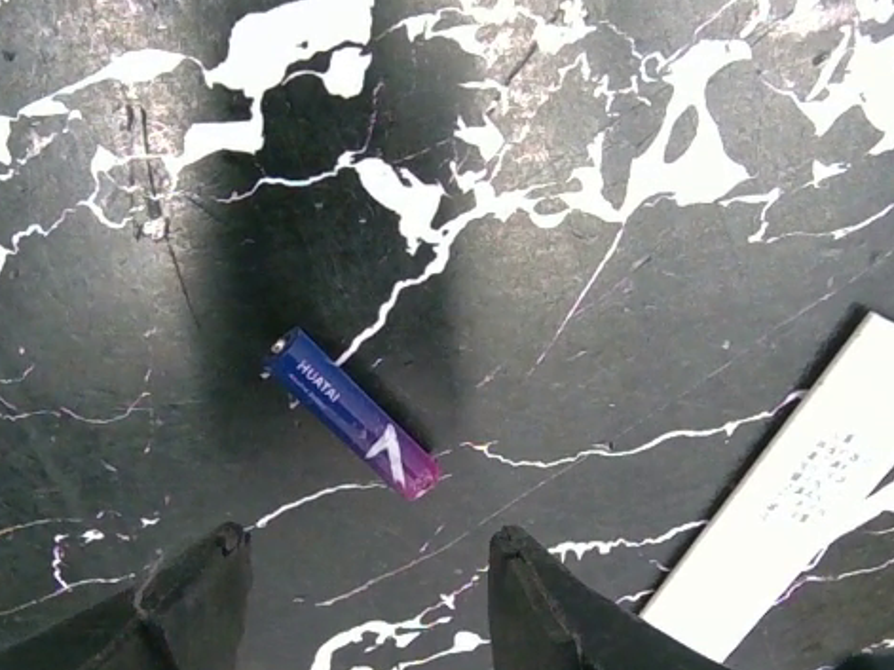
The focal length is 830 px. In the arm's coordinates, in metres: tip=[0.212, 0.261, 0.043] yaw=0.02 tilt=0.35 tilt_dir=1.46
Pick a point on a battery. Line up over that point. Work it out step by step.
Battery: pixel (300, 369)
Going straight down, the gripper lands at: (359, 455)
Offset right in the picture ≈ -0.010 m
Offset up in the picture ≈ 0.025 m
Picture right, in the arm's axes = (cos(yaw), sin(yaw)) = (cos(0.02), sin(0.02)) = (1.000, 0.020)
Picture up, in the arm's axes = (-sin(yaw), cos(yaw)) = (-0.020, 1.000)
Move = offset right × picture right + offset up × picture up = -0.010 × (1.000, 0.020) + 0.025 × (-0.020, 1.000) = (-0.011, 0.025) m
Target = tip + move = (0.212, 0.261) + (-0.011, 0.025) = (0.201, 0.286) m
Length of the move = √((-0.011)² + 0.025²) = 0.027 m
Lined up already (within 0.02 m)? 0.027 ≥ 0.02, so no
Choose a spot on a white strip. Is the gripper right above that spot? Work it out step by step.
White strip: pixel (881, 393)
Going straight down, the gripper lands at: (359, 455)
Offset right in the picture ≈ 0.109 m
Offset up in the picture ≈ 0.014 m
Picture right, in the arm's axes = (cos(yaw), sin(yaw)) = (cos(0.02), sin(0.02)) = (1.000, 0.020)
Picture up, in the arm's axes = (-sin(yaw), cos(yaw)) = (-0.020, 1.000)
Move = offset right × picture right + offset up × picture up = 0.109 × (1.000, 0.020) + 0.014 × (-0.020, 1.000) = (0.109, 0.016) m
Target = tip + move = (0.212, 0.261) + (0.109, 0.016) = (0.321, 0.277) m
Length of the move = √(0.109² + 0.016²) = 0.110 m
Lined up (within 0.02 m)? 0.110 ≥ 0.02, so no
